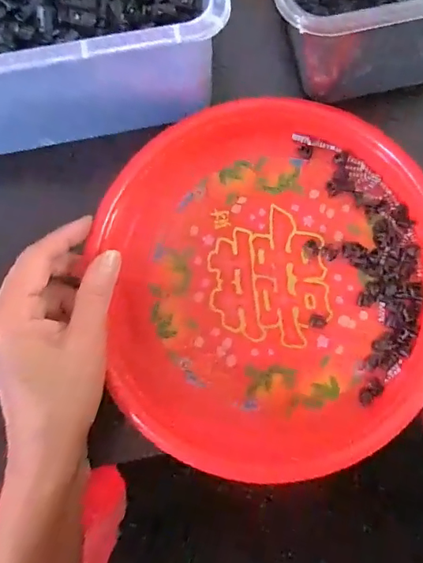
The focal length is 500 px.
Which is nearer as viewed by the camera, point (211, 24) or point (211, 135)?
point (211, 24)

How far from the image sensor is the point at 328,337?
0.342m

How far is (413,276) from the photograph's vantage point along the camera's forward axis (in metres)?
0.333

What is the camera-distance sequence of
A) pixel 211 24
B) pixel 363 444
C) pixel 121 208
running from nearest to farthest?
pixel 211 24 → pixel 363 444 → pixel 121 208

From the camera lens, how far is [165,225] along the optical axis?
0.364m

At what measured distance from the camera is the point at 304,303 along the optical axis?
34.6 centimetres

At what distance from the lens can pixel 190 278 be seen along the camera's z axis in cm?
36.0

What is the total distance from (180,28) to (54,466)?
0.244 m

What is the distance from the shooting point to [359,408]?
329 millimetres

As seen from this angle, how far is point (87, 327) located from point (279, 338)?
0.401 feet

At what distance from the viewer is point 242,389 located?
1.136ft

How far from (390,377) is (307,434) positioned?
2.53 inches

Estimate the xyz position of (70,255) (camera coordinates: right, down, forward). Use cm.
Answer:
(-9.3, -2.0, 35.7)

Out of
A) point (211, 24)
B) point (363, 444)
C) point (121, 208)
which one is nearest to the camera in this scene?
point (211, 24)

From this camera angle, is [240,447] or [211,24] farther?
[240,447]

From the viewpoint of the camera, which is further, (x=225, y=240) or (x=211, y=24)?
(x=225, y=240)

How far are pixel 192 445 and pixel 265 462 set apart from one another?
0.046m

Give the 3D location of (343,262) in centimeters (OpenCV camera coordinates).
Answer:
(9.3, -1.4, 34.4)

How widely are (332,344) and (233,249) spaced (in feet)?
0.306

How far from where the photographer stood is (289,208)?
35.4cm

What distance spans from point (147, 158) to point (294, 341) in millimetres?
164

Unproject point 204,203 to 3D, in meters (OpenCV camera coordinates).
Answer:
(-0.004, -0.058, 0.364)

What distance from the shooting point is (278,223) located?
13.94 inches
